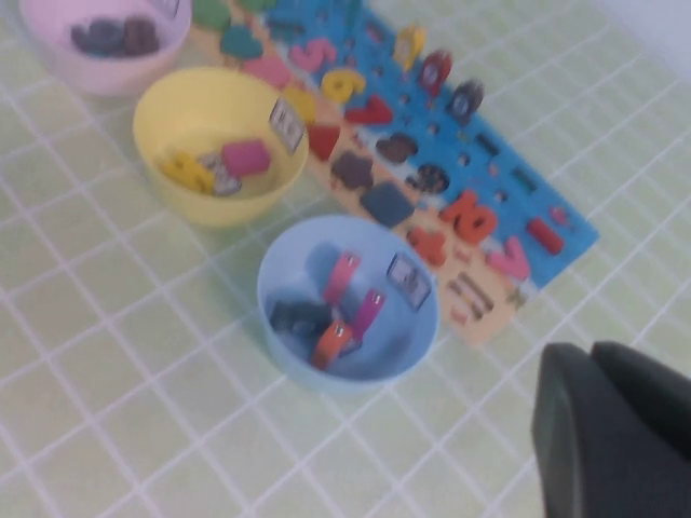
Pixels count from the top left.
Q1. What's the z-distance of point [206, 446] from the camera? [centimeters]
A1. 38.3

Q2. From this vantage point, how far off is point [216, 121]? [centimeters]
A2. 50.1

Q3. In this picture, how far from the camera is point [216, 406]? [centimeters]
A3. 39.7

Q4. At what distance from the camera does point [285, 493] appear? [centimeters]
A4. 38.0

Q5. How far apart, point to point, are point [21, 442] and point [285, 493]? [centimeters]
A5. 14.8

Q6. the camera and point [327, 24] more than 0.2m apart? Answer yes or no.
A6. Yes

